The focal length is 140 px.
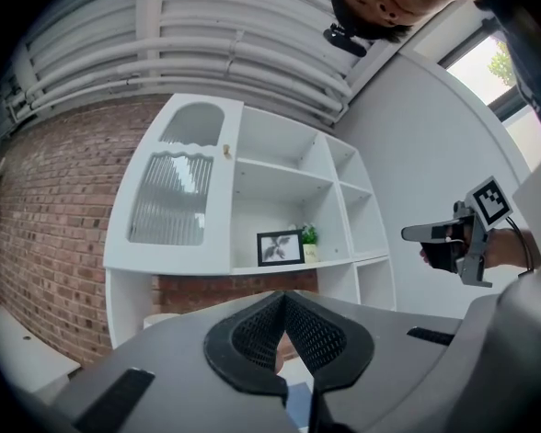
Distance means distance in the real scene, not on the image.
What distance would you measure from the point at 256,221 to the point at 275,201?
141 mm

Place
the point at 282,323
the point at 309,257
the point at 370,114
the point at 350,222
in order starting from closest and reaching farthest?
the point at 282,323, the point at 309,257, the point at 350,222, the point at 370,114

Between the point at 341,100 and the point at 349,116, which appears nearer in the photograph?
the point at 341,100

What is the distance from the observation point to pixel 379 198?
2.871 ft

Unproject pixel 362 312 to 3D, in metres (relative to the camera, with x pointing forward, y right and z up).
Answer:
(0.062, 0.054, -0.057)

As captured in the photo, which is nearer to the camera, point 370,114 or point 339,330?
point 339,330

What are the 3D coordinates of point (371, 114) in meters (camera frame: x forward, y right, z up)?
(0.894, 0.866, 0.917)

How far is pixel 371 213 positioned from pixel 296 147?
55.0 centimetres

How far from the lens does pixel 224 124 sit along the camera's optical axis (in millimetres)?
422

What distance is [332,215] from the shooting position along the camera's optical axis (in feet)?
1.738

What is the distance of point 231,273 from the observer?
29.2 cm

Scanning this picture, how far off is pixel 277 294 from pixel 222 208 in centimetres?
27.2

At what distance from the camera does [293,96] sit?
3.234ft

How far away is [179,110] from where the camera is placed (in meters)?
0.390

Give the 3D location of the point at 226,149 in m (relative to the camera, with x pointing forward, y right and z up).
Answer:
(0.367, -0.124, 0.190)

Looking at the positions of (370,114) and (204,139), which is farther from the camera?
(370,114)

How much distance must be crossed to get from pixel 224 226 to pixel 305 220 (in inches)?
19.19

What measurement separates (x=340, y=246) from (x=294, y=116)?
4.223ft

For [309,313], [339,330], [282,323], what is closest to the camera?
[339,330]

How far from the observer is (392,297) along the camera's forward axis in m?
0.449

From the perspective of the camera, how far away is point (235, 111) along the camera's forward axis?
0.465 m

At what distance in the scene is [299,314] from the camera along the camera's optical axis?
8.0cm

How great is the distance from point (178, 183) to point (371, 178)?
1232mm
